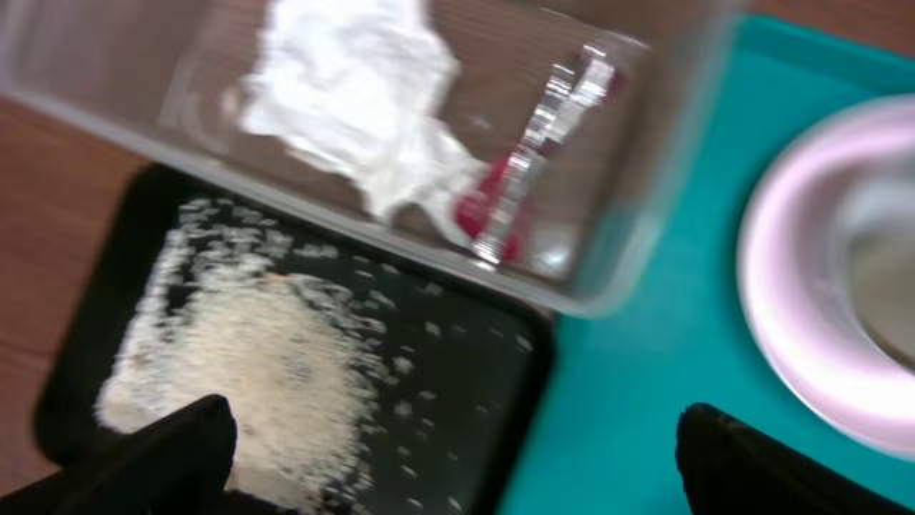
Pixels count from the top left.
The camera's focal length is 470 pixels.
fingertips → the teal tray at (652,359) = 21.3 cm
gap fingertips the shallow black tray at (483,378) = 19.3 cm
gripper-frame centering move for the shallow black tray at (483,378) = right by 1.6 cm, down by 11.8 cm
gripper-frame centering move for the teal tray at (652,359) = right by 11.5 cm, down by 10.1 cm
